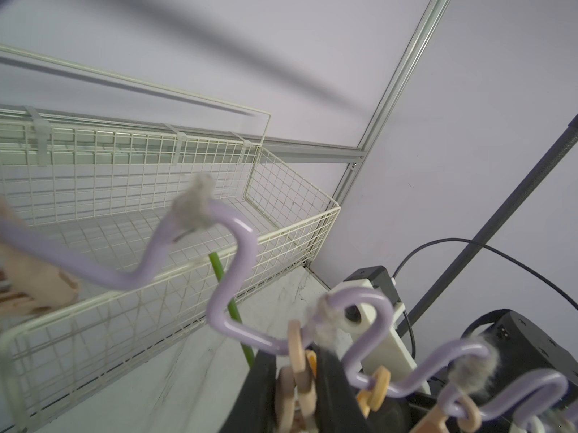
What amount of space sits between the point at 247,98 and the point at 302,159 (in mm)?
183

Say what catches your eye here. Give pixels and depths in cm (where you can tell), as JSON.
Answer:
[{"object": "stem", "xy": [234, 312]}, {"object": "peach clip", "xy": [299, 377], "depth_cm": 7.7}]

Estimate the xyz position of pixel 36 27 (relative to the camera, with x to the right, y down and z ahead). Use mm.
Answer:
(-166, -117, 165)

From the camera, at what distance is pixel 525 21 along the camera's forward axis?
0.458m

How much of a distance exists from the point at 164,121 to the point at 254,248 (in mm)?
252

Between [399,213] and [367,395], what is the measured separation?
0.647 meters

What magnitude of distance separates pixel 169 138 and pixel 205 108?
0.065 m

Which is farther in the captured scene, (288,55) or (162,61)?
(288,55)

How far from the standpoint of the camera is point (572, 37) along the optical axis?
16.74 inches

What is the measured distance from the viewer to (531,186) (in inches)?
11.53

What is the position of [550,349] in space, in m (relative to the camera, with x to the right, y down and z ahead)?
(0.196, 0.093, 0.175)

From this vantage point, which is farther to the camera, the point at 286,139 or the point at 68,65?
the point at 286,139

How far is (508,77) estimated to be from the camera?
48.9cm

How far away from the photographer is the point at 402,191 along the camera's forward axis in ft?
2.152

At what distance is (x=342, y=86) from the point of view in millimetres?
466

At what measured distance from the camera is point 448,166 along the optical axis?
58.1 centimetres

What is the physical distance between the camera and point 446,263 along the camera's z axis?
61.6 cm

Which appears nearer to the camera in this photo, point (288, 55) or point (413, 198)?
point (288, 55)
